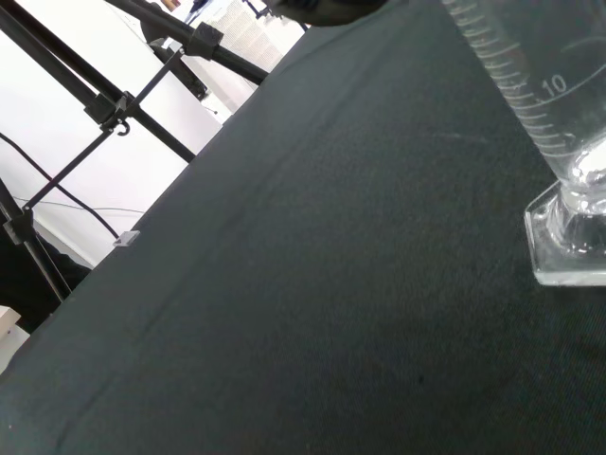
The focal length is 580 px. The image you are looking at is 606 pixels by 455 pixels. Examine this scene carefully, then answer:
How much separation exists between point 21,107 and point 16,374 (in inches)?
76.85

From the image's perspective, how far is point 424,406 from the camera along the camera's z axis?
6.47 inches

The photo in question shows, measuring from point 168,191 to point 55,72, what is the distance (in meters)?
0.30

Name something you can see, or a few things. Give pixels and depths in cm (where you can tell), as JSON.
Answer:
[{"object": "cloth", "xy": [283, 283], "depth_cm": 27.5}, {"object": "cylinder", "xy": [559, 142]}]

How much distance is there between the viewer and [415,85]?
34.3cm

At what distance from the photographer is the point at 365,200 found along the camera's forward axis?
0.918 feet

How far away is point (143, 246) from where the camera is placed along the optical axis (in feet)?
1.63

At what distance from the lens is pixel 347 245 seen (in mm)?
260

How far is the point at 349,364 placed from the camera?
0.653 feet

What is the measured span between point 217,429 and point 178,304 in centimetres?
13.3

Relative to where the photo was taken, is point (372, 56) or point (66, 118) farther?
point (66, 118)

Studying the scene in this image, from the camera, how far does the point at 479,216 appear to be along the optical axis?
0.21 meters

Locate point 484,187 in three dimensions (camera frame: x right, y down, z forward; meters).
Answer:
(0.068, -0.016, 0.222)

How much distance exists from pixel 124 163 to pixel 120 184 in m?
0.09

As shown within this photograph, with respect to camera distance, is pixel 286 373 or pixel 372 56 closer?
pixel 286 373

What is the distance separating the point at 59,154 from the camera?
2.23 metres

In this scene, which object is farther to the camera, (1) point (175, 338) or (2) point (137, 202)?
(2) point (137, 202)

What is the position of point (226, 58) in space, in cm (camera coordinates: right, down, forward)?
(-9.6, -20.8, 70.8)
